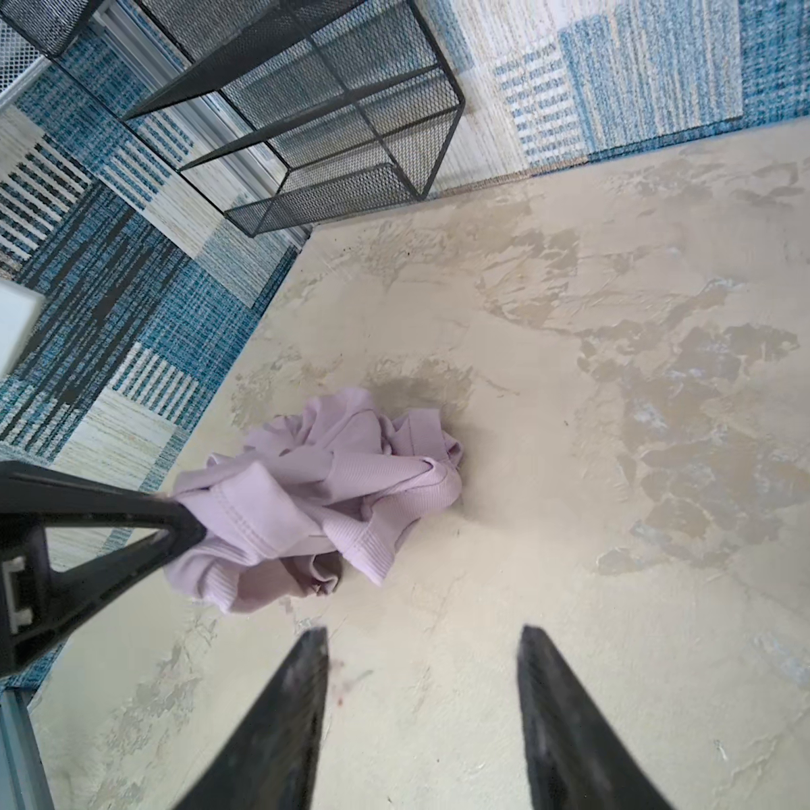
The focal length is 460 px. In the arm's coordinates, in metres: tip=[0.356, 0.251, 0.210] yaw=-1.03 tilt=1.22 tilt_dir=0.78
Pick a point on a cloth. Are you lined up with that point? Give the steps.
Cloth: at (337, 474)
Where the gripper would land if lowered straight down: (632, 734)
Error right in the image ≈ -0.107 m
Error up in the image ≈ 0.115 m
Image right, in the arm's axes = (cos(yaw), sin(yaw)) = (cos(-1.03), sin(-1.03)) = (0.515, -0.857)
Image up, in the arm's axes = (-sin(yaw), cos(yaw)) = (0.857, 0.515)
Move = error right · image right + error up · image up = -0.107 · (0.515, -0.857) + 0.115 · (0.857, 0.515) = (0.043, 0.151) m
Target = tip + move = (0.356, 0.251) + (0.043, 0.151) = (0.399, 0.402) m
Distance to move = √(0.043² + 0.151²) = 0.157 m
Lined up (within 0.02 m)? 0.157 ≥ 0.02, so no
